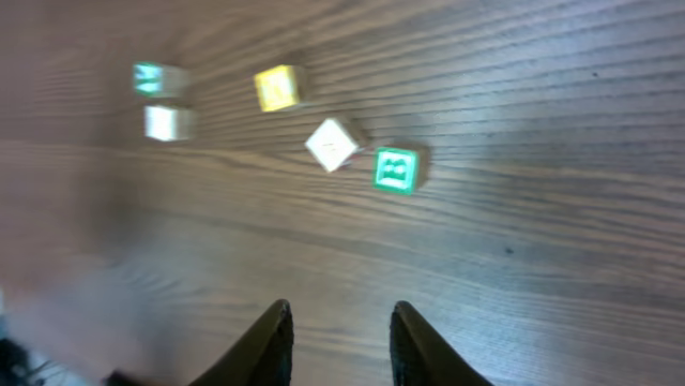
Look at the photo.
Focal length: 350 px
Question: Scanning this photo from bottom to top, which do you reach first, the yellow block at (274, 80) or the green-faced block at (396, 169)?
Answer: The green-faced block.

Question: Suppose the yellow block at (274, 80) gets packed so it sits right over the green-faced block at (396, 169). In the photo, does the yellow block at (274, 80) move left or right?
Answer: Right.

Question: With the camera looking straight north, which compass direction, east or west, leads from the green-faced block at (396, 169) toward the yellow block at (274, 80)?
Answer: West.

